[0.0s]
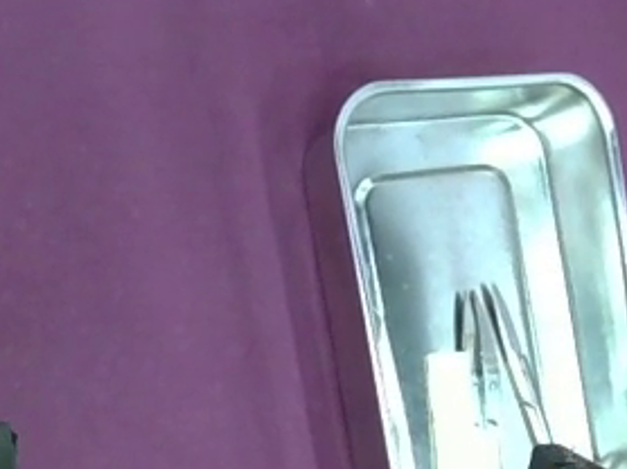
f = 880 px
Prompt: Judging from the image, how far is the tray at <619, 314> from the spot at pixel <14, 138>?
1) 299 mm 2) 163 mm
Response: 1) 299 mm

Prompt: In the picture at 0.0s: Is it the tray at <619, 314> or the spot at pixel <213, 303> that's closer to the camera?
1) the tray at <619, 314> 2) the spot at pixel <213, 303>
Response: 2) the spot at pixel <213, 303>

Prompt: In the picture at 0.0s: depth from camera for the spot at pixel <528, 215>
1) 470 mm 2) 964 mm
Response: 1) 470 mm

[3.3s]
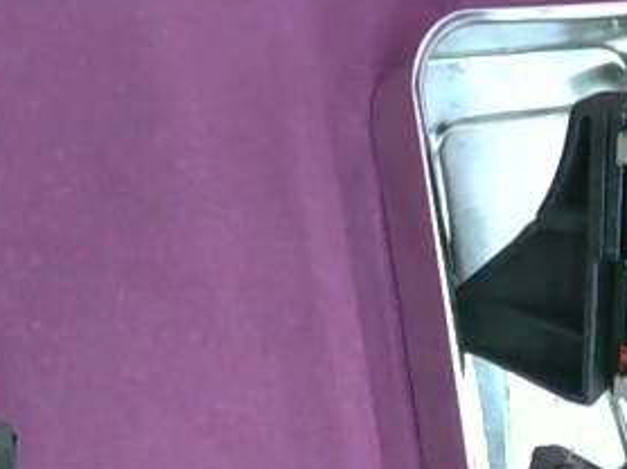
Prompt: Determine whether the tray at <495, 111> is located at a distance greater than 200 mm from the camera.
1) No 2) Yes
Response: 2) Yes

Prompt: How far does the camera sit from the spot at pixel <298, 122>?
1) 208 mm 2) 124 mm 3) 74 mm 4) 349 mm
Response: 4) 349 mm

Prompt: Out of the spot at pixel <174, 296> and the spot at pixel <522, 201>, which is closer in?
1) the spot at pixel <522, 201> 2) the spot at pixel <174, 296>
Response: 2) the spot at pixel <174, 296>

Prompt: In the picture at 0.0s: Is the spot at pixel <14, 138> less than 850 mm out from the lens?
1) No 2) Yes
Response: 2) Yes

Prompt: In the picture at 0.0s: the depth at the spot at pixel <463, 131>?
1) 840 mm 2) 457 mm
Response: 2) 457 mm

